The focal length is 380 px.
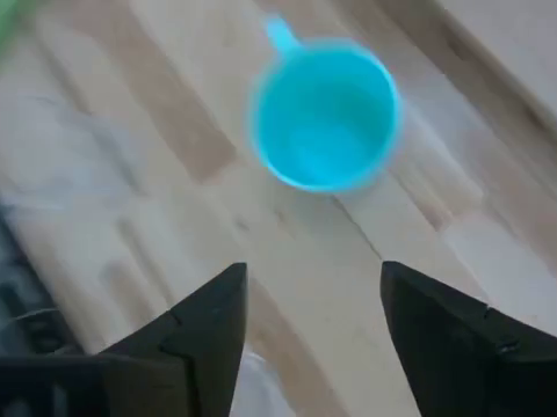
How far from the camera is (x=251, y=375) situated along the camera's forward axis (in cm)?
31.6

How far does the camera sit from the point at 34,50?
0.38 meters

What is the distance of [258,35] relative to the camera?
1.051 ft

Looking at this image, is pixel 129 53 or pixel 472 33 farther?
pixel 129 53

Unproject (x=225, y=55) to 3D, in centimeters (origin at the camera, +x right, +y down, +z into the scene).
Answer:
(-4.6, -13.4, 32.7)

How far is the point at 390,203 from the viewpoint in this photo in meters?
0.29

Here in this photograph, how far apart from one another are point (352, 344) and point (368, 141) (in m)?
0.16

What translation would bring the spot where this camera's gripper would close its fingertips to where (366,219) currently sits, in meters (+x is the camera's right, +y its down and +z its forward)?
(0.058, -0.010, 0.187)

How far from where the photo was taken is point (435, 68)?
28.5cm

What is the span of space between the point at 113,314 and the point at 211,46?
0.854ft

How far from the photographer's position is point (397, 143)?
0.29m

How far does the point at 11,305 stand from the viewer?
13.21 inches

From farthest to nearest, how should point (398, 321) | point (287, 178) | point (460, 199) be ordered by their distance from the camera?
point (460, 199)
point (287, 178)
point (398, 321)

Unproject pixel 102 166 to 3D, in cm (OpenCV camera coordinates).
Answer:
(-16.6, -4.0, 35.6)

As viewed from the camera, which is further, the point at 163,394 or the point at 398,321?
the point at 398,321

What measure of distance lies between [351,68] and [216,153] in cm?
14.5

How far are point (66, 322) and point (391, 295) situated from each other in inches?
14.12

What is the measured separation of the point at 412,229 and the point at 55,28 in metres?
0.39

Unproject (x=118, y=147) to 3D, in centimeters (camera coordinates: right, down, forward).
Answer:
(-14.9, -5.7, 35.2)

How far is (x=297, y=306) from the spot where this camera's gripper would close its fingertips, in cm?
20.8

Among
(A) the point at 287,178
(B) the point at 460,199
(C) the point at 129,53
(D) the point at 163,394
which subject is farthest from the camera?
(C) the point at 129,53

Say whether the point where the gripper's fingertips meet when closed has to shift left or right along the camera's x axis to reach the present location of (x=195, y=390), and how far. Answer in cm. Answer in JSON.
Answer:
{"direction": "left", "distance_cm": 2.4}

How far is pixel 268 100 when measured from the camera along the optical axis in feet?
0.76

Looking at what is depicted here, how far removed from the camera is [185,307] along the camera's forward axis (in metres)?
0.08

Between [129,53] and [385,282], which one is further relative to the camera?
[129,53]

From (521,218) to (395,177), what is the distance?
0.09m

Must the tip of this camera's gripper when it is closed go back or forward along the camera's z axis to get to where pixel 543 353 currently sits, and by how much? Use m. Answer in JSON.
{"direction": "back", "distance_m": 0.052}
